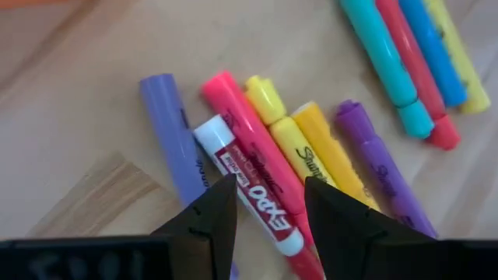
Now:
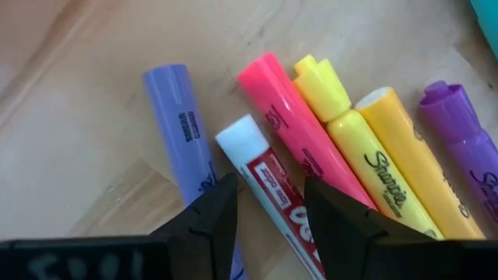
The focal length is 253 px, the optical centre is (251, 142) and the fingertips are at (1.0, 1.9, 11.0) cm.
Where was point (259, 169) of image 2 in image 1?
[224, 156]
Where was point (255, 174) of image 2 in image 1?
[221, 160]
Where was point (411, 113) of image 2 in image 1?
[328, 120]
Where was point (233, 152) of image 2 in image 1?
[206, 143]
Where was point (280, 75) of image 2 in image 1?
[234, 88]
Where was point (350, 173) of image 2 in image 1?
[285, 162]
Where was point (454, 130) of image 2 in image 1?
[359, 134]
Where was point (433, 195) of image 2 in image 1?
[346, 180]
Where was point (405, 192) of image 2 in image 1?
[325, 177]
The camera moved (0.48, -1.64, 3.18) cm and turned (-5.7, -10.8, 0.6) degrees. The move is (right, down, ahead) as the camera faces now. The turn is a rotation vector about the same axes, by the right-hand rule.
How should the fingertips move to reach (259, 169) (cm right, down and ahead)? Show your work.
Same point in image 1: (224, 156)
Lens distortion: small
Corrected for the turn = (224, 156) rotated by (5.7, 10.8, -0.6) degrees = (272, 131)
Disparity in y = 131 − 169 = -38 px
Pixels from centre = 131 − 142 = -11 px
Depth = (focal length × move down − pixels from centre × move ahead) ÷ disparity = (253 × (-1.64) − (-11) × 3.18) ÷ (-38) = (-414.92 − (-34.98)) ÷ (-38) = -379.94 ÷ (-38) = 10.0 cm
Right of the camera = (x − centre x) × depth ÷ focal length = (259 − 251) × 10.0 ÷ 253 = 0.3 cm
Down from the camera = (y − centre y) × depth ÷ focal length = (169 − 142) × 10.0 ÷ 253 = 1.1 cm
From the fingertips = (right, down, depth) − fingertips = (0.3, 1.1, 10.0) − (1.0, 1.9, 11.0) = (-0.7, -0.8, -1.0) cm
Is that point where the fingertips would close? maybe
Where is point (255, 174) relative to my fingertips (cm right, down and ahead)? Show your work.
Same point in image 1: (221, 160)
Lens distortion: small
Corrected for the turn = (221, 160) rotated by (5.7, 10.8, -0.6) degrees = (269, 135)
Disparity in y = 135 − 174 = -39 px
Pixels from centre = 135 − 142 = -7 px
Depth = (focal length × move down − pixels from centre × move ahead) ÷ disparity = (253 × (-1.64) − (-7) × 3.18) ÷ (-39) = (-414.92 − (-22.26)) ÷ (-39) = -392.66 ÷ (-39) = 10.1 cm
Right of the camera = (x − centre x) × depth ÷ focal length = (255 − 251) × 10.1 ÷ 253 = 0.2 cm
Down from the camera = (y − centre y) × depth ÷ focal length = (174 − 142) × 10.1 ÷ 253 = 1.3 cm
From the fingertips = (right, down, depth) − fingertips = (0.2, 1.3, 10.1) − (1.0, 1.9, 11.0) = (-0.8, -0.6, -0.9) cm
Is that point where the fingertips would close? yes
